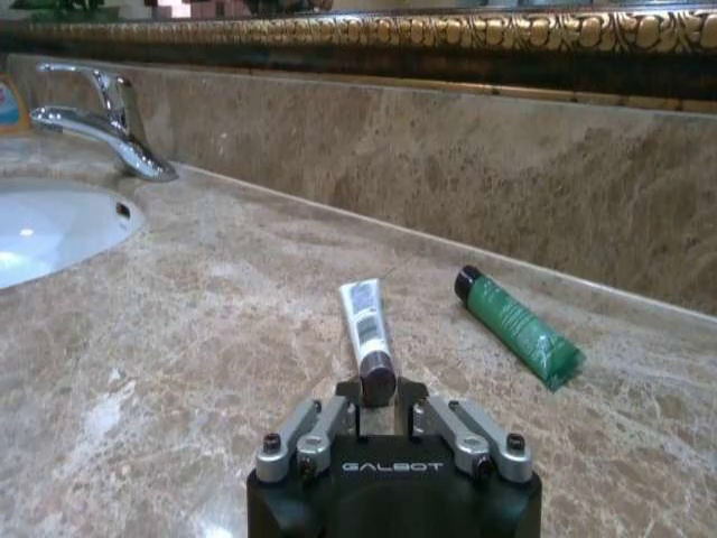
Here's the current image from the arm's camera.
> Please report the distance between the lens and the dark green tube located at (518, 325). Use a full sentence.
Looking through the camera, the dark green tube located at (518, 325) is about 26.1 centimeters away.
> How far away from the viewer does the small white tube located at (364, 317) sit? Use a full sentence.
The camera depth at the small white tube located at (364, 317) is 26.0 centimeters.
> For this image, determine the depth of the surface at (636, 240). Use a full sentence.
From the look of it, the surface at (636, 240) is 32.4 centimeters from the camera.
> Tell me the distance from the viewpoint to the surface at (291, 248). Use a full sentence.
In camera coordinates, the surface at (291, 248) has a depth of 40.0 centimeters.
> Estimate the camera's range to the surface at (698, 351). Use a full sentence.
The camera sees the surface at (698, 351) at a depth of 27.3 centimeters.
> Which is the closer of the two, the surface at (690, 211) or the surface at (275, 232)? Use a full sentence.
Measured from the camera, the closer of the surface at (690, 211) and the surface at (275, 232) is the surface at (690, 211).
> Depth-wise, which is further back, the surface at (518, 77) or the surface at (435, 337)? Use a full sentence.
Of the surface at (518, 77) and the surface at (435, 337), the camera is farther from the surface at (518, 77).
